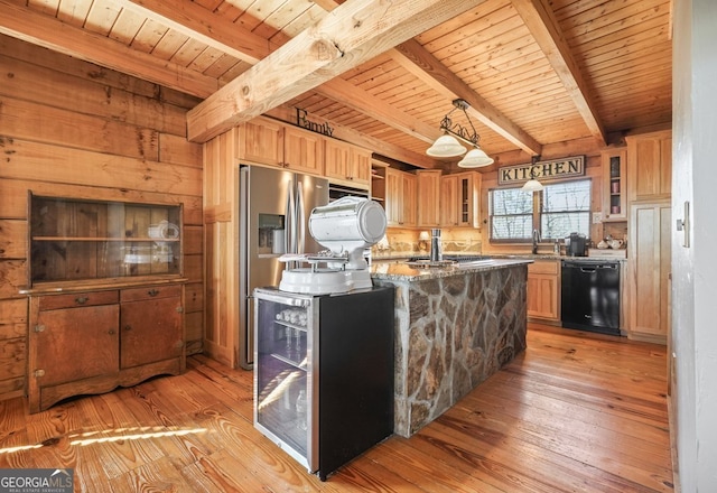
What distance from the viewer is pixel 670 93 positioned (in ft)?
12.0

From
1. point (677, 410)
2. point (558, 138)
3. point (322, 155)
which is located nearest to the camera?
point (677, 410)

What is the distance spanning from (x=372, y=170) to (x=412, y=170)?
1.17 metres

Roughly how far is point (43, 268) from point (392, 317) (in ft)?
8.90

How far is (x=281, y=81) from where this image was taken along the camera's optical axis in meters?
2.40

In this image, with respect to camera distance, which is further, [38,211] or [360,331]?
[38,211]

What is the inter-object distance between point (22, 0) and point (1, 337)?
2309 mm

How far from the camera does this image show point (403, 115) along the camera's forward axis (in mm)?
4145

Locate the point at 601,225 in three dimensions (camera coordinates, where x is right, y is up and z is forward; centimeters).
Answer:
(349, 30, 499)

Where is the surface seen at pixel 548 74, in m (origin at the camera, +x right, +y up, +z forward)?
(1.75, 1.58, 3.19)

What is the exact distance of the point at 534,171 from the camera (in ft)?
18.2

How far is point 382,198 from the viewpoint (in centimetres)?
560

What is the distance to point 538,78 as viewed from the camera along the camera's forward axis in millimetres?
3279

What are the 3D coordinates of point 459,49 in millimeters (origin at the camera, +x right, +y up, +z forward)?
(813, 1576, 2783)

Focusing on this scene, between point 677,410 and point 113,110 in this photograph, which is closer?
point 677,410

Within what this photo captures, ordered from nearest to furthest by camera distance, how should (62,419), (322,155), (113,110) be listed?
(62,419), (113,110), (322,155)

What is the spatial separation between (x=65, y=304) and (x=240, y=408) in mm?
1419

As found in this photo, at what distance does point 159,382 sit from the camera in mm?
2834

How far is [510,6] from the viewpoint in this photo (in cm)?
228

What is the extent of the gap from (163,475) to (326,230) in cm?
148

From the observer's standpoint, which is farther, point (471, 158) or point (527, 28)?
point (471, 158)

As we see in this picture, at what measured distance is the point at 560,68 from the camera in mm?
2783

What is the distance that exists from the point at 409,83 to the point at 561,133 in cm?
284
